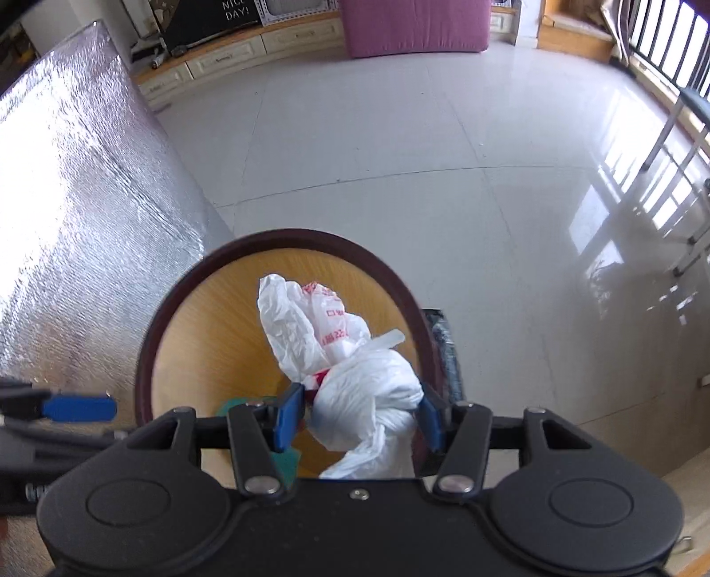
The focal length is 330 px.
Operator: How far does the camera sit from the knotted white bag at (368, 394) in meters?
Robot: Approx. 0.117 m
Operator: Find out if the point at (415, 100) is farther than 1.5 m from the camera
Return a boolean.
Robot: False
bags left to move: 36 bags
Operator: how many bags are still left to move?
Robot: 36 bags
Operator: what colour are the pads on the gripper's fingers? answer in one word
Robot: blue
Operator: In this picture, how far from the camera is the point at (214, 216) in meters?
Robot: Approx. 0.588 m
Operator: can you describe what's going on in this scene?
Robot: a black gripper with blue pads is holding a bunched-up white plastic bag over a round wooden surface with a dark rim. a shiny silver surface is on the left, and behind it all is a glossy tiled floor with a purple piece of furniture and some low drawers at the back. light is coming in from the right and reflecting off the tiles.
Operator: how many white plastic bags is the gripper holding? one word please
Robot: one
